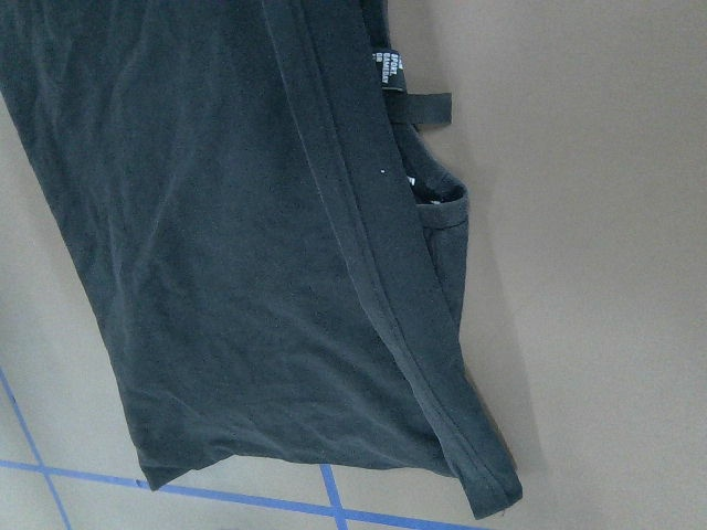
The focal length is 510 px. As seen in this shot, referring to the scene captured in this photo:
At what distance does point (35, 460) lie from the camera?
0.569m

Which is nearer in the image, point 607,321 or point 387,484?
point 607,321

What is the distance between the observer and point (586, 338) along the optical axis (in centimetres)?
28.7

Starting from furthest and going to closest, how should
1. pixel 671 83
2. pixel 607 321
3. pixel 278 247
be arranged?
pixel 278 247
pixel 607 321
pixel 671 83

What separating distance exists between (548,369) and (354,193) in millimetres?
155

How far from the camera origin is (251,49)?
1.003 feet

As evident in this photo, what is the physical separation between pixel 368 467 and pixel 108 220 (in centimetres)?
27.4

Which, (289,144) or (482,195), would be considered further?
(289,144)

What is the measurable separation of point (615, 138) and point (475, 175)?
0.071 meters

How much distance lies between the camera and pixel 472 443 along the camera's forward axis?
1.069 feet

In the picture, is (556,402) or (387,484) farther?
(387,484)

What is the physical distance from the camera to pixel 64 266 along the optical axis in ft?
1.445

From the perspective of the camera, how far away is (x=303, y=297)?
35.1cm

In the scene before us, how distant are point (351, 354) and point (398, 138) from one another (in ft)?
0.489

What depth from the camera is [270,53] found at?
0.302 m

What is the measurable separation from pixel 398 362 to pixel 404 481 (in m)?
0.113

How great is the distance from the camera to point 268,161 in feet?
1.071

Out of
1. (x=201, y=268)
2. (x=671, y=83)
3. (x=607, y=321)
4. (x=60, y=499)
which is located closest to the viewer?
(x=671, y=83)

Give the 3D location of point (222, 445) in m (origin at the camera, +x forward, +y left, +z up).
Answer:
(0.431, 0.112, -0.154)

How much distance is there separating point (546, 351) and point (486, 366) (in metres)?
0.038

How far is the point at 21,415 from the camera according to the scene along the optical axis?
0.548m

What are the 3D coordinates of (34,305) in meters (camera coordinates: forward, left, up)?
(0.474, 0.298, -0.039)

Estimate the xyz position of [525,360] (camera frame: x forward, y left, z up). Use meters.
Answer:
(0.307, -0.102, -0.058)
